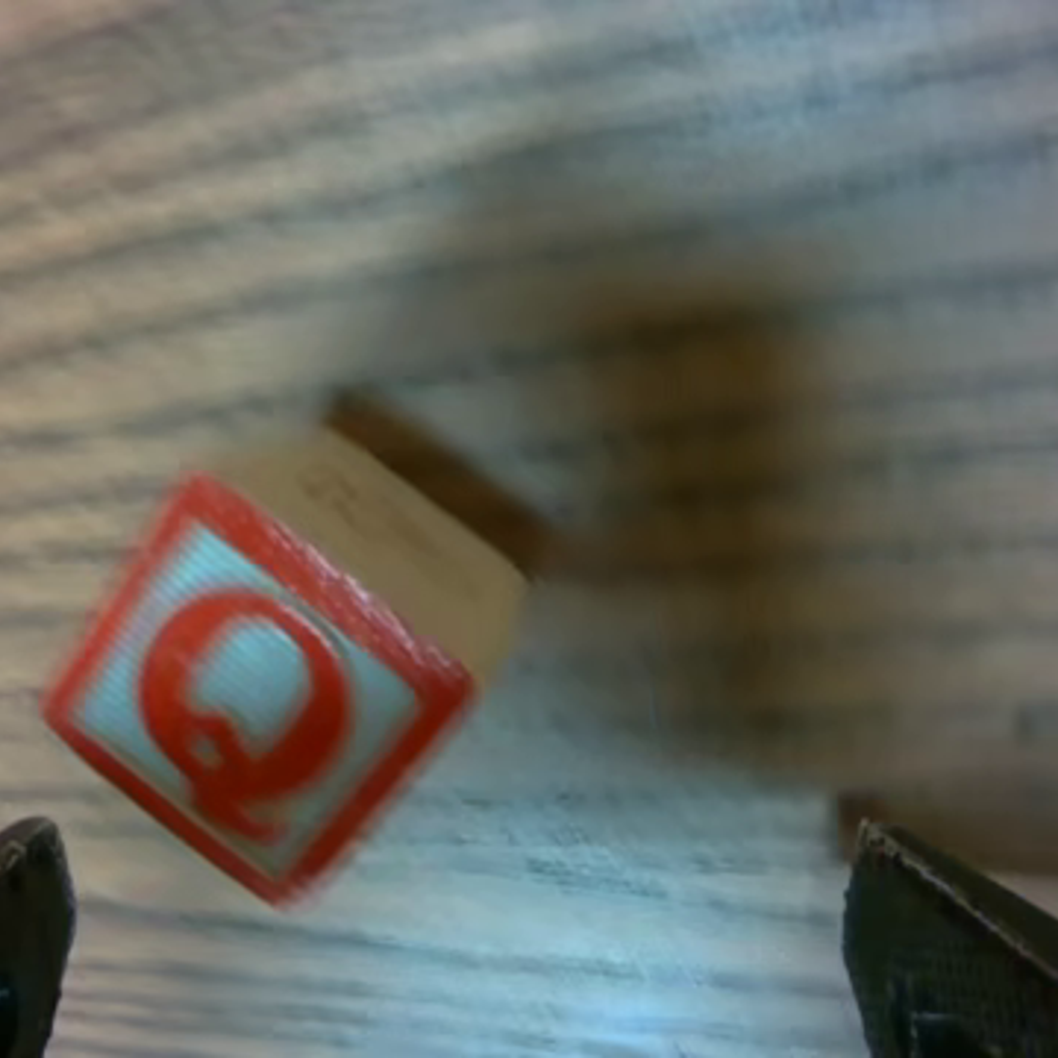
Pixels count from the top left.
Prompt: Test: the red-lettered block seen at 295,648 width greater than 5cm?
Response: No

